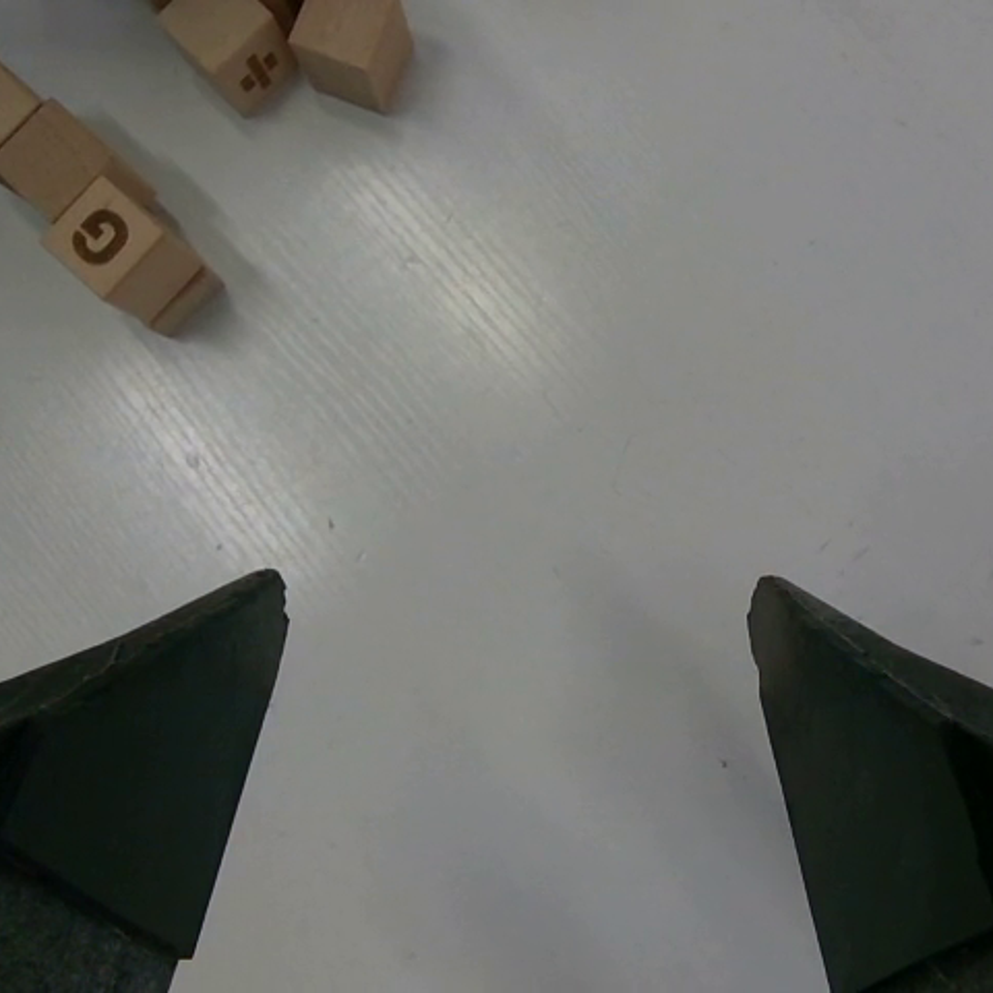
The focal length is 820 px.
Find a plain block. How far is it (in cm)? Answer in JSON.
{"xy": [56, 156], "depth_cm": 25.7}
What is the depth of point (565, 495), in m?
0.29
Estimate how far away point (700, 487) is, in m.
0.29
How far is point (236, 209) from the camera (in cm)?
30.0
